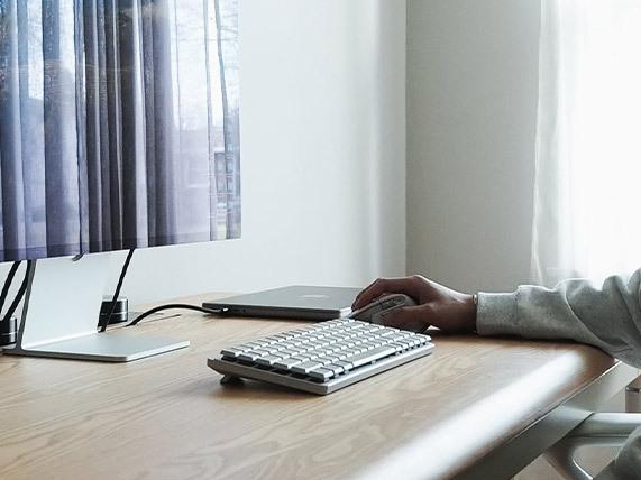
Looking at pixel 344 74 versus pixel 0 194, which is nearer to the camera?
pixel 0 194

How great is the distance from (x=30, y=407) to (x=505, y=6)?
236 centimetres

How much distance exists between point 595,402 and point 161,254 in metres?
0.87

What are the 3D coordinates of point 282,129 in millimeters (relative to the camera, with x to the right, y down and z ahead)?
(-84, -239, 2604)

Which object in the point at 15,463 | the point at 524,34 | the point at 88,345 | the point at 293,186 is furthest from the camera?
the point at 524,34

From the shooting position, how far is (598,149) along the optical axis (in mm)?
3022

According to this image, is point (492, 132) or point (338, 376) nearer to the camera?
point (338, 376)

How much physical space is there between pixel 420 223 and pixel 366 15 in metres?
0.62

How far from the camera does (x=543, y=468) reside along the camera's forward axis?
3.09m

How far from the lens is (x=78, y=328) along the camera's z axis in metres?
1.46

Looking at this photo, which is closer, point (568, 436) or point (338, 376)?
point (338, 376)

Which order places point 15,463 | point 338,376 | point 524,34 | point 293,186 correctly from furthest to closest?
point 524,34
point 293,186
point 338,376
point 15,463

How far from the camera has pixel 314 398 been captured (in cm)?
112

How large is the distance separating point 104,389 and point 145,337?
0.32 metres

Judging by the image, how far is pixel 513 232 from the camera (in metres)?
3.20

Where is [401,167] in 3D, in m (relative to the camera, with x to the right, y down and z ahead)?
(0.22, -0.20, 3.31)

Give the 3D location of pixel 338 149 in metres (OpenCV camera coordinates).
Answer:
(0.04, -0.22, 2.89)

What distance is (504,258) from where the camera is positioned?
3.21 m

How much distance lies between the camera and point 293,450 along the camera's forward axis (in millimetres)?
902

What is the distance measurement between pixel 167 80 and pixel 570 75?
68.2 inches

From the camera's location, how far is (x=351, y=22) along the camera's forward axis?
9.73 feet

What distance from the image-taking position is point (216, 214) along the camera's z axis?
1658 millimetres

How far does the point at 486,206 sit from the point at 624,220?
1.28 feet
